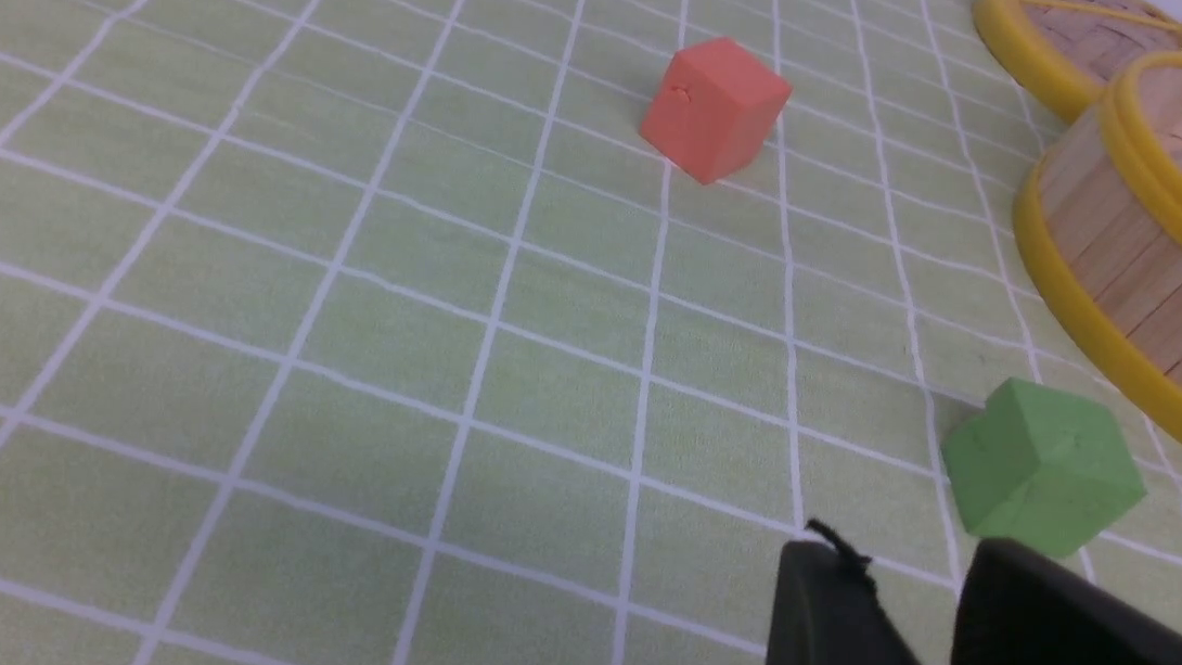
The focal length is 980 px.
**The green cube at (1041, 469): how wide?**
5.6 cm

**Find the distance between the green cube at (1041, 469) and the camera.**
28.1 cm

